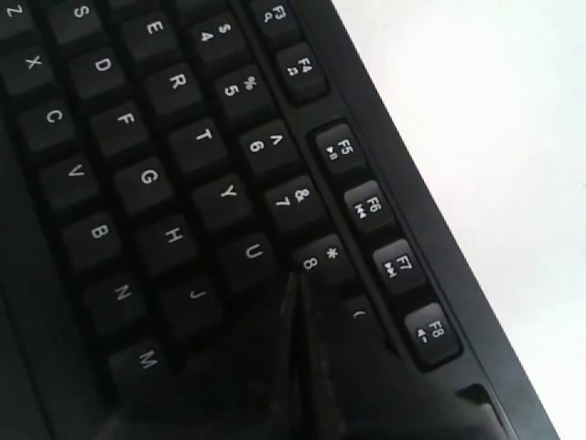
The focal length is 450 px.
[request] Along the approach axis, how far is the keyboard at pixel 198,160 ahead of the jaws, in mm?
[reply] ~25 millimeters
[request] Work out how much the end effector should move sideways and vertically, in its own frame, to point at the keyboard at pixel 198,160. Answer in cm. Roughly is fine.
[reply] left by 3 centimeters, then up by 4 centimeters
